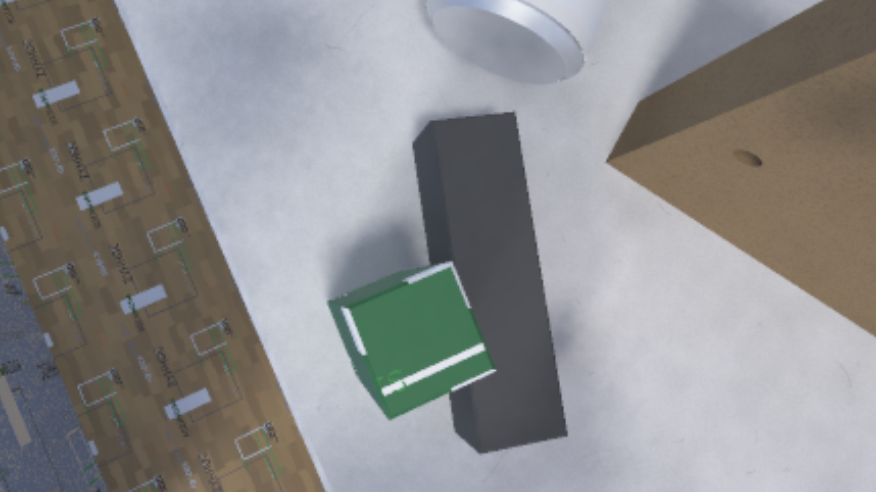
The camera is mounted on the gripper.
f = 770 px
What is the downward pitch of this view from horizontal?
79 degrees
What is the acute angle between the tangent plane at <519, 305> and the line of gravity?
90 degrees
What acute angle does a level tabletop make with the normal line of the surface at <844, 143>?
0 degrees
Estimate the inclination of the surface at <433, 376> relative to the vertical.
90 degrees
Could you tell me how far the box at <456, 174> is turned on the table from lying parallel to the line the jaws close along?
81 degrees
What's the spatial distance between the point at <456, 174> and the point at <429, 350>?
7cm
